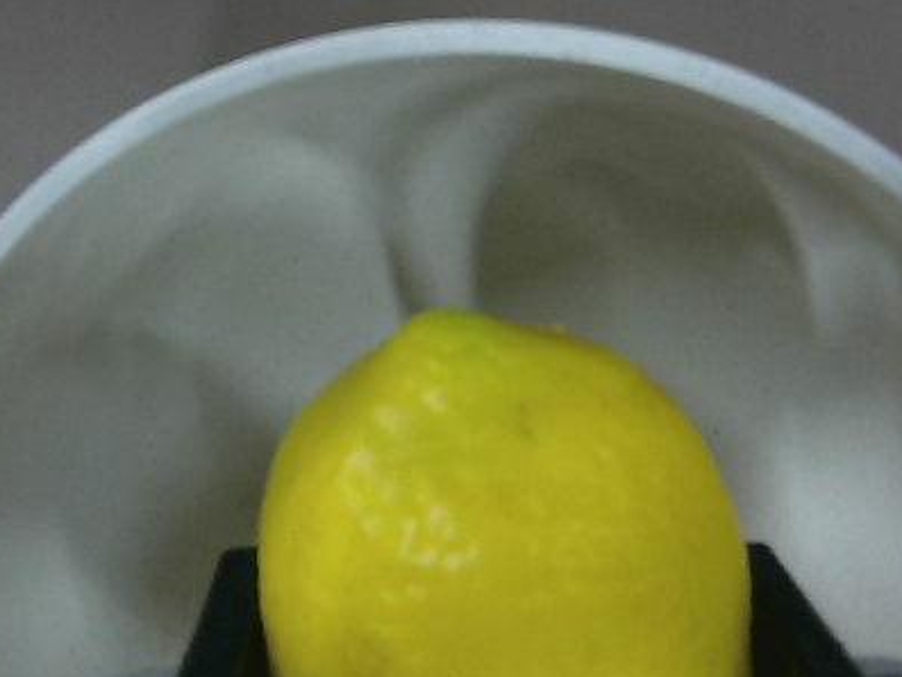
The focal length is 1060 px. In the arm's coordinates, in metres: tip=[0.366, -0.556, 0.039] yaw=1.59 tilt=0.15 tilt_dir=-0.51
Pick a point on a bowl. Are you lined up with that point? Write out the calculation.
Bowl: at (117, 362)
Going straight down, the gripper lands at: (494, 599)
Offset right in the picture ≈ -0.065 m
Offset up in the picture ≈ 0.028 m
Picture right, in the arm's axes = (cos(yaw), sin(yaw)) = (cos(1.59), sin(1.59)) = (-0.019, 1.000)
Picture up, in the arm's axes = (-sin(yaw), cos(yaw)) = (-1.000, -0.019)
Move = offset right * picture right + offset up * picture up = -0.065 * (-0.019, 1.000) + 0.028 * (-1.000, -0.019) = (-0.027, -0.066) m
Goal = tip + move = (0.366, -0.556) + (-0.027, -0.066) = (0.339, -0.622) m
Length of the move = sqrt((-0.027)^2 + (-0.066)^2) = 0.071 m
Lined up (within 0.02 m)? 0.071 >= 0.02, so no
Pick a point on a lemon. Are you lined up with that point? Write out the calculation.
Lemon: at (505, 573)
Going straight down, the gripper lands at: (494, 599)
Offset right in the picture ≈ 0.001 m
Offset up in the picture ≈ 0.022 m
Picture right, in the arm's axes = (cos(yaw), sin(yaw)) = (cos(1.59), sin(1.59)) = (-0.019, 1.000)
Picture up, in the arm's axes = (-sin(yaw), cos(yaw)) = (-1.000, -0.019)
Move = offset right * picture right + offset up * picture up = 0.001 * (-0.019, 1.000) + 0.022 * (-1.000, -0.019) = (-0.022, 0.001) m
Goal = tip + move = (0.366, -0.556) + (-0.022, 0.001) = (0.344, -0.555) m
Length of the move = sqrt((-0.022)^2 + 0.001^2) = 0.022 m
Lined up (within 0.02 m)? 0.022 >= 0.02, so no
